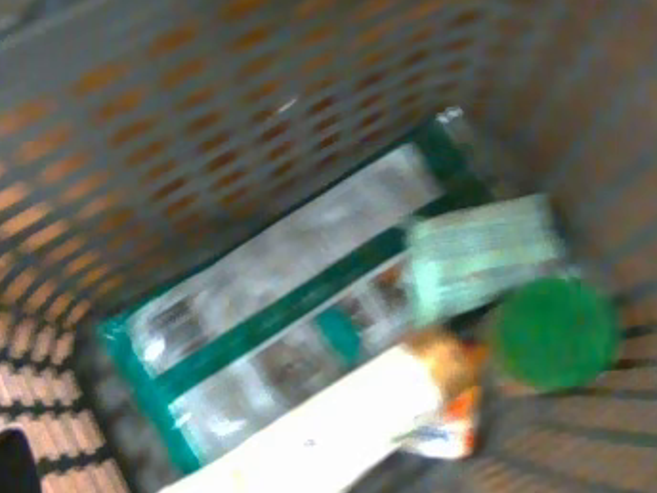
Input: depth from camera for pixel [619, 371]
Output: ~39.9 centimetres
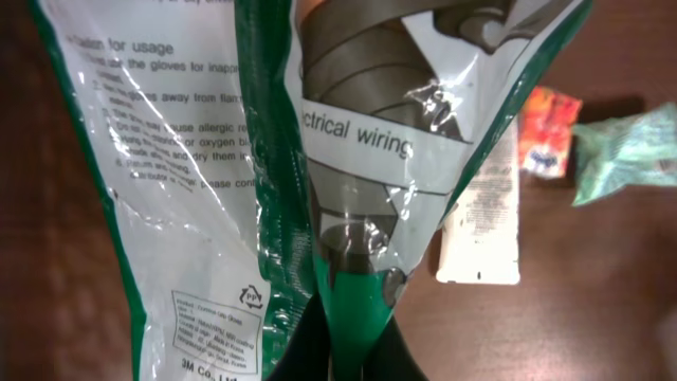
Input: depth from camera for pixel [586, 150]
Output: ~30.5 centimetres
